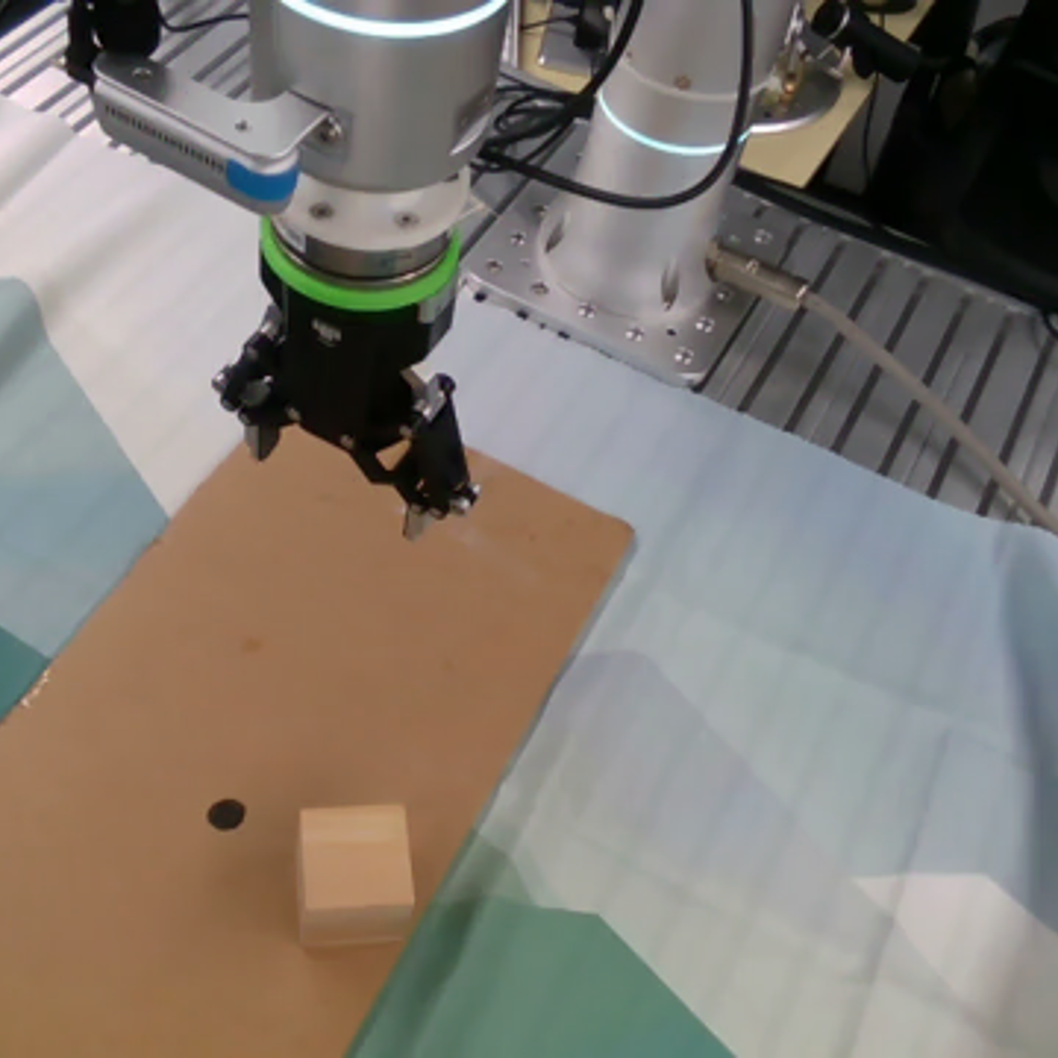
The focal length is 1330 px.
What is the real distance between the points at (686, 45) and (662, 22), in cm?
2.4
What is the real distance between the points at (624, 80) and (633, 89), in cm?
1.1
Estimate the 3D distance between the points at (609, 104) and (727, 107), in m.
0.09
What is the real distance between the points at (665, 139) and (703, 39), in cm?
8.7
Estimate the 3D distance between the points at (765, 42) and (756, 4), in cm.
3.8
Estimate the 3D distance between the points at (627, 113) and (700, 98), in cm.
6.1
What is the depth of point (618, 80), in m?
1.01
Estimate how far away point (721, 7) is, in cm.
92.7
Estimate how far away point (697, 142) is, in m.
1.01
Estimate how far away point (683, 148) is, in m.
1.02
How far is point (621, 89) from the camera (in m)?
1.01
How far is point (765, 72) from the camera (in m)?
0.99
